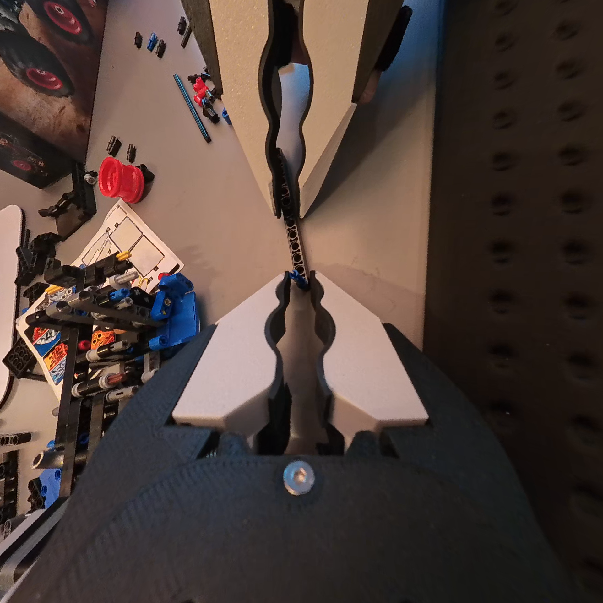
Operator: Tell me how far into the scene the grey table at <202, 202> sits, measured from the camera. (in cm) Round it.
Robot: 20
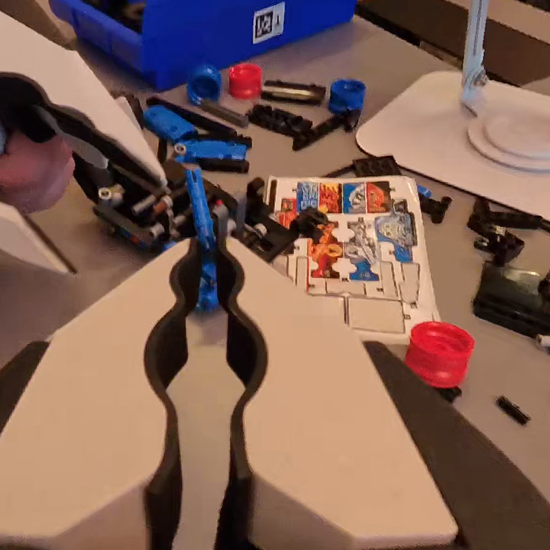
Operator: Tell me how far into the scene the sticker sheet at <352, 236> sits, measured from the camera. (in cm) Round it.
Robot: 36
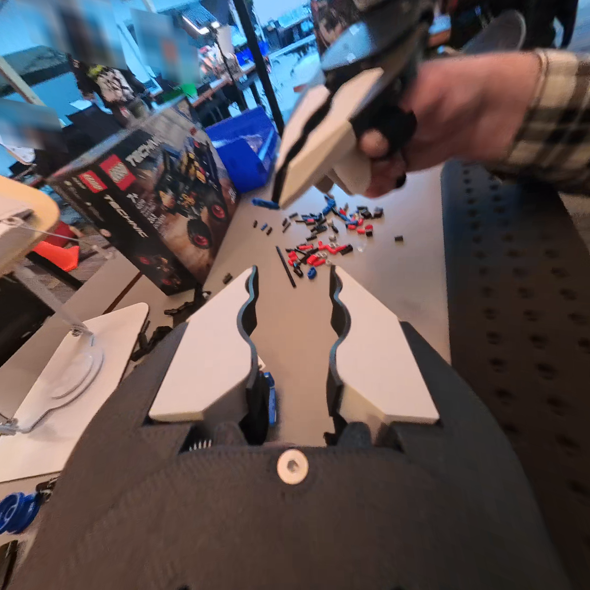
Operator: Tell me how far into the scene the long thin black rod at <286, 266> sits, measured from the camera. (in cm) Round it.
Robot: 34
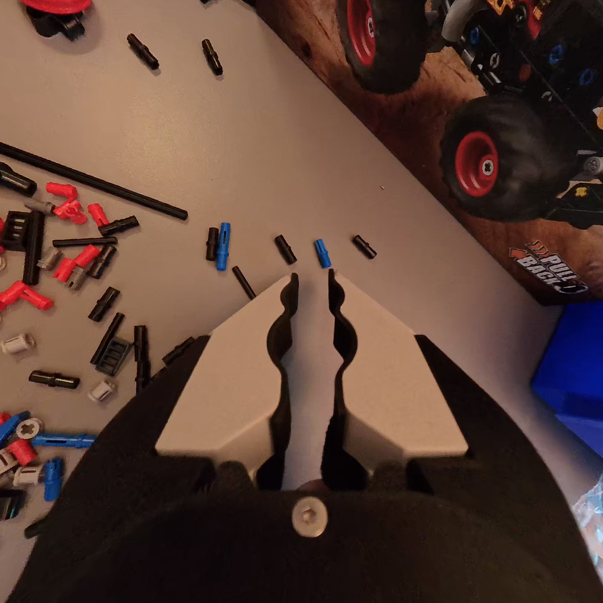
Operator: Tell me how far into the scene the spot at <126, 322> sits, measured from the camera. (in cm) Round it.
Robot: 14
